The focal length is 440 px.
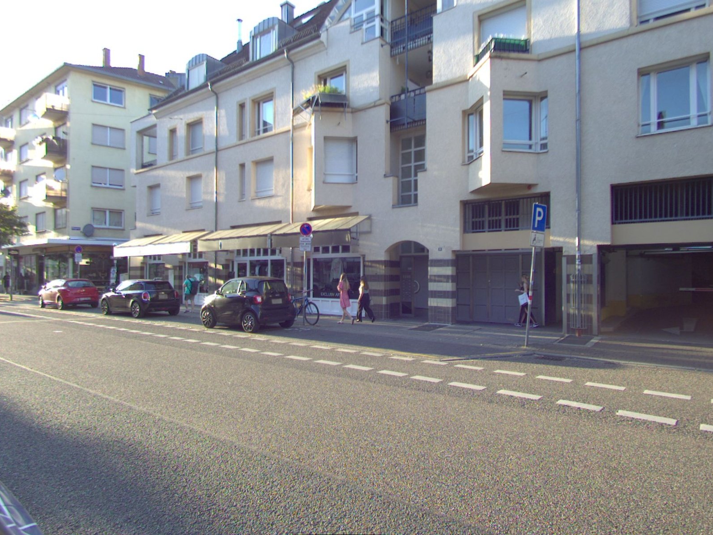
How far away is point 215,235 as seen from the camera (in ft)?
69.1

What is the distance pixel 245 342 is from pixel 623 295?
12641 mm

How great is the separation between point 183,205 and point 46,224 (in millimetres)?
19170

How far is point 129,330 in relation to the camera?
12.8 meters

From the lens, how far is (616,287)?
15.5m

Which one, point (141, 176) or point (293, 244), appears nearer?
point (293, 244)

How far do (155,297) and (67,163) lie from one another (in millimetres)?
22223

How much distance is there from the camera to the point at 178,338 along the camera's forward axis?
1117 centimetres

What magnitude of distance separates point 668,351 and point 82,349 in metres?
12.0

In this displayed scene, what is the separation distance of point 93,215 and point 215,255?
59.1ft

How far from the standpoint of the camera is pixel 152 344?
9.78m

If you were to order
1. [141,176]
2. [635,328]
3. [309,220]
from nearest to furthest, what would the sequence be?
[635,328]
[309,220]
[141,176]

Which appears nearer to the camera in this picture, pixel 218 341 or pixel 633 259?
pixel 218 341

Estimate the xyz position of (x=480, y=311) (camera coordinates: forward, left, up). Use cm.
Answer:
(1486, -409, -141)

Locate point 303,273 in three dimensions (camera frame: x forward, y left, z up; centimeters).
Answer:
(1784, 213, -23)

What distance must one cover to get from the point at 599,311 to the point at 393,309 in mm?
6820

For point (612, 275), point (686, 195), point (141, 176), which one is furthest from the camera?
point (141, 176)

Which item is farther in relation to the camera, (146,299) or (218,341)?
(146,299)

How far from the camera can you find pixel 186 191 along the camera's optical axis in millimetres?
22823

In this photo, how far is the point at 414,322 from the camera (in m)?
15.0

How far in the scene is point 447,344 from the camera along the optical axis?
10648 mm

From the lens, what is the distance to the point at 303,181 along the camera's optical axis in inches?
696

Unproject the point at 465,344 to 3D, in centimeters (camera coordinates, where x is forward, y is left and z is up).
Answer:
(1069, -259, -178)
